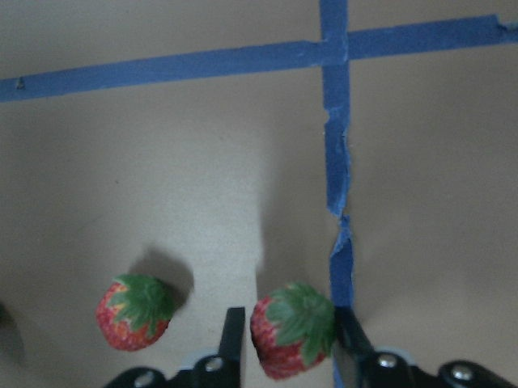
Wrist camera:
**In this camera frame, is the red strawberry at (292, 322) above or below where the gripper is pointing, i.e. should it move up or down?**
Up

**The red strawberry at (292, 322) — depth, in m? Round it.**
0.13 meters

